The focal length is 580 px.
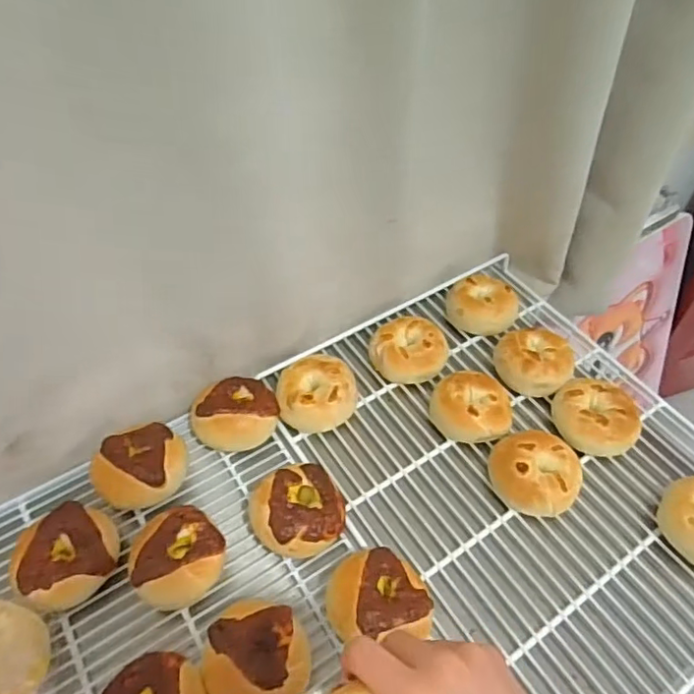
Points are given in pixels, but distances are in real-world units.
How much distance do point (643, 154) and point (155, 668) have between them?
0.848m

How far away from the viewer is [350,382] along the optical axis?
77.3cm

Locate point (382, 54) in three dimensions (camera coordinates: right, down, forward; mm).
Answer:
(36, -286, 573)

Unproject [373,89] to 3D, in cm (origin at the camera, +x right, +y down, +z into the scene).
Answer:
(2.7, -26.4, 60.3)

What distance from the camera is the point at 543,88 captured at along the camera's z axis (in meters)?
0.701

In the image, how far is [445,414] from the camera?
2.479 ft

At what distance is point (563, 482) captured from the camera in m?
0.681

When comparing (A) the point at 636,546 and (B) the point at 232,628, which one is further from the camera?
(A) the point at 636,546

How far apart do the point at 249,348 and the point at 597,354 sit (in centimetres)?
50.3

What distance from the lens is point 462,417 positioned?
2.440 feet

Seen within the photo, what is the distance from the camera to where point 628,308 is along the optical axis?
122.5 centimetres

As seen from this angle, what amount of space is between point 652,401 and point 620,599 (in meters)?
0.286

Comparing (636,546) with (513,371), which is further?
(513,371)

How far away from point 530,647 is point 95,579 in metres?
0.464

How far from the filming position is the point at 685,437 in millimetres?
768

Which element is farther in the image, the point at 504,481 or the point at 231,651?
the point at 504,481

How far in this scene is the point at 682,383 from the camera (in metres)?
1.816

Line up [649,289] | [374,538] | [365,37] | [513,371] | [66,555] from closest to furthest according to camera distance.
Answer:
[365,37] → [66,555] → [374,538] → [513,371] → [649,289]

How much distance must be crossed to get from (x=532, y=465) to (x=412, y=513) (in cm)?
15.6

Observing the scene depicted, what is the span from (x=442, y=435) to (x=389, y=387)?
104mm

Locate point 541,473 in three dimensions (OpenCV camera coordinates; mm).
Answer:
(233, 152, 688)

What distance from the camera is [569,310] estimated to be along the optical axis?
947 millimetres

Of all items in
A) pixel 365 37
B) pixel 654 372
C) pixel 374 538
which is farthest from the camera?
pixel 654 372
